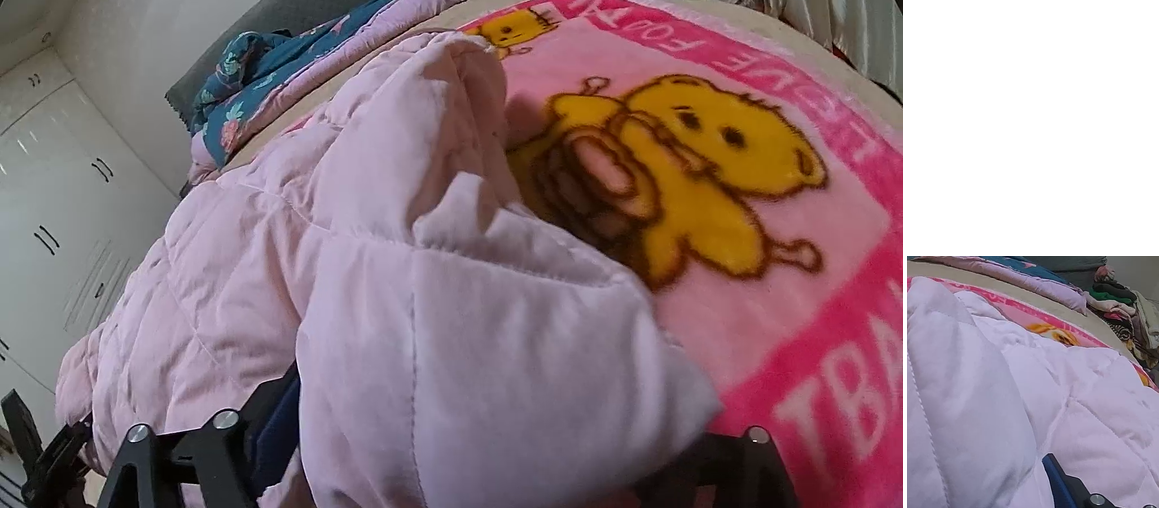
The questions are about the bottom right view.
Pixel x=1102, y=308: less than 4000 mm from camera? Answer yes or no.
Yes.
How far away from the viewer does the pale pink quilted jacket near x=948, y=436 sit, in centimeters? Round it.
Approx. 6 cm.
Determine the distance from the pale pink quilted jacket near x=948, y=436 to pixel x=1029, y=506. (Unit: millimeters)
Approx. 42 mm.
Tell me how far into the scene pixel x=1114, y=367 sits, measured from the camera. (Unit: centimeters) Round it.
Approx. 24 cm.
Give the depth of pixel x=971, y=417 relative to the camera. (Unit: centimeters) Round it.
Approx. 7 cm.
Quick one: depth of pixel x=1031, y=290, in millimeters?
Approx. 1167 mm.
